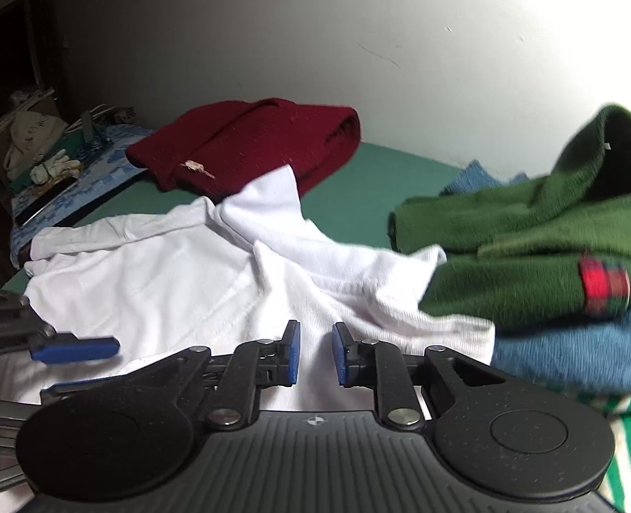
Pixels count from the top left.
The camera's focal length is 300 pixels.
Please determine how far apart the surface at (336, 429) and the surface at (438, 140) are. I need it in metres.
0.396
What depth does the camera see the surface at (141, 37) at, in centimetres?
59.8
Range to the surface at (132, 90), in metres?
0.781
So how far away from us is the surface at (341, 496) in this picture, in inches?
1.4
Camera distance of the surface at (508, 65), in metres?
0.245
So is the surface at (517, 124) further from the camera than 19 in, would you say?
No.
